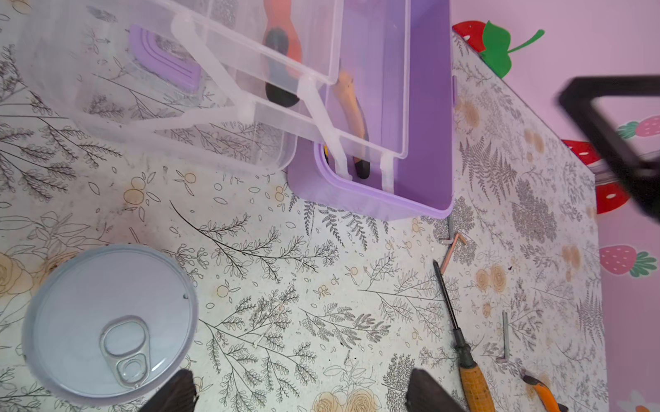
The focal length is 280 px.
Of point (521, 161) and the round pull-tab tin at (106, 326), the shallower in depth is the round pull-tab tin at (106, 326).
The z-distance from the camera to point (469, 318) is 38.2 centimetres.
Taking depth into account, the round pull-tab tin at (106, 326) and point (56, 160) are 12.1 centimetres apart.
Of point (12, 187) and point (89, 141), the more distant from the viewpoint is point (89, 141).
